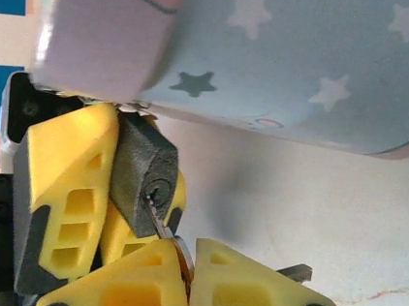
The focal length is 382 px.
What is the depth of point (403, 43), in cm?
7.3
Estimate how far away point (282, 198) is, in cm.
16.1
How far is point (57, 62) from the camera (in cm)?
6.5
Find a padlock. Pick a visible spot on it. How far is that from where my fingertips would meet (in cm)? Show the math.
Where the fingertips would meet: pixel (186, 261), depth ≈ 9.4 cm
Padlock: pixel (142, 170), depth ≈ 11.8 cm
Ahead = object depth - fingertip depth = 11.8 - 9.4 = 2.4 cm
Right of the fingertips ≈ -1.3 cm
Down from the fingertips ≈ -2.0 cm
Distance = sqrt(ahead^2 + right^2 + down^2) = sqrt(2.4^2 + (-1.3)^2 + (-2.0)^2) = 3.4 cm
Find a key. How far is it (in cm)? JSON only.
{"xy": [181, 251], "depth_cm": 8.5}
